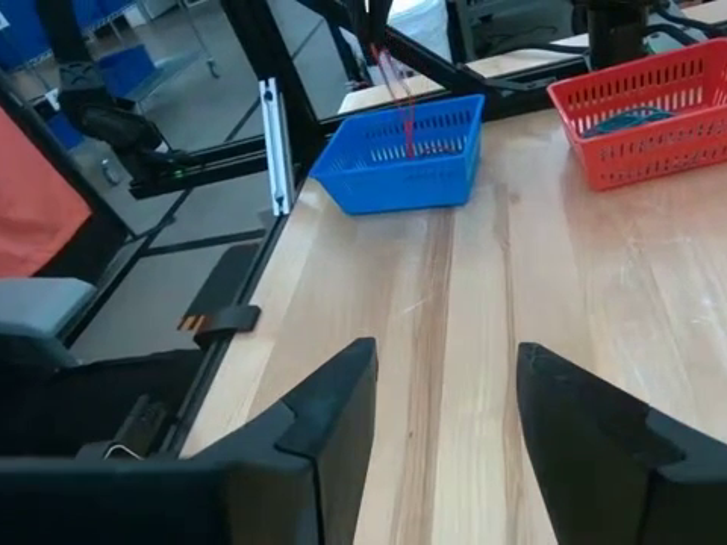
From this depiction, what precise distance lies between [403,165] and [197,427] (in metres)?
0.262

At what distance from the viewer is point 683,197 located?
1.154 ft

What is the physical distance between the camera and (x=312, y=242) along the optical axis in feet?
1.583

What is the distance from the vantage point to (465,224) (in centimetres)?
42.1

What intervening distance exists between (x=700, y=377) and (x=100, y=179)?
3.483m

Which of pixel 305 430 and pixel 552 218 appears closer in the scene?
pixel 305 430

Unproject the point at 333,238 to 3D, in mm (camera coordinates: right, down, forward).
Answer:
(-27, -33, 476)

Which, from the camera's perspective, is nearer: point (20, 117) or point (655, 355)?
point (655, 355)

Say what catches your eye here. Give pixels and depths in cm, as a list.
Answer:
- red basket (676, 93): 41.9 cm

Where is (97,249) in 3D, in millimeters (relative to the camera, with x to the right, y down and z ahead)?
(-1208, -108, 2337)

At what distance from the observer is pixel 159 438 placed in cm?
35.3

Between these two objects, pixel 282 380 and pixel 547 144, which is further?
pixel 547 144

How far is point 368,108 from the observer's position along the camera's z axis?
638 mm

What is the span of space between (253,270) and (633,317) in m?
0.336

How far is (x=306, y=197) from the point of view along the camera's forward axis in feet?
1.828

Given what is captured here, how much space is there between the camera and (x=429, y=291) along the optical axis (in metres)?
0.377

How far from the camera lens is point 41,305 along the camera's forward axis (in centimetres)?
67.7

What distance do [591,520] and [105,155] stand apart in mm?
3702
